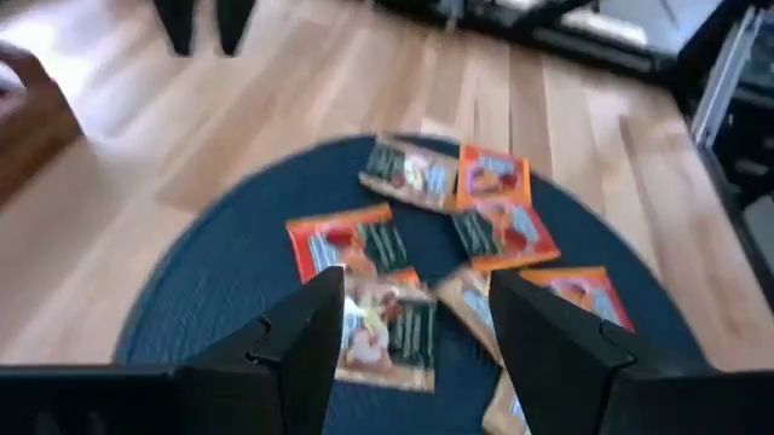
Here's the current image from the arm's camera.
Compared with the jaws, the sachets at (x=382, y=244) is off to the left.
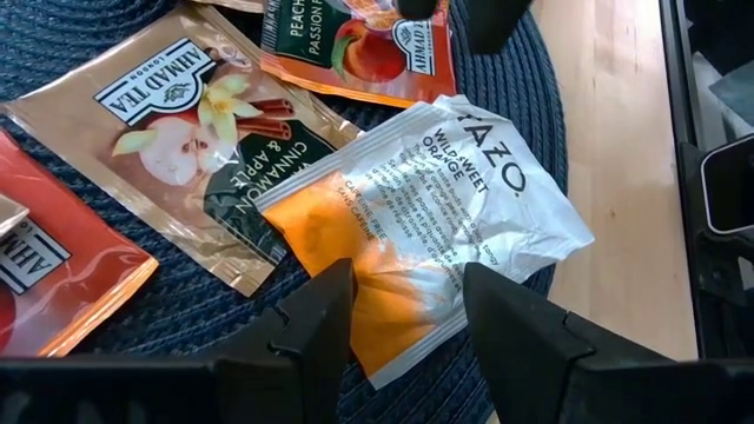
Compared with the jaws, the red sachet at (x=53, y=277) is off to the left.
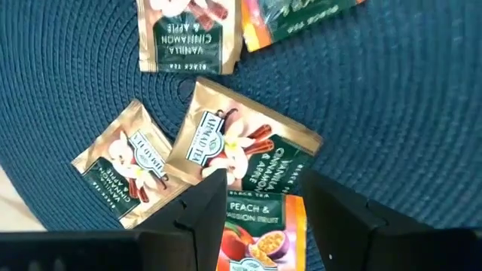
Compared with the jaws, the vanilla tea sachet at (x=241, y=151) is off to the left.
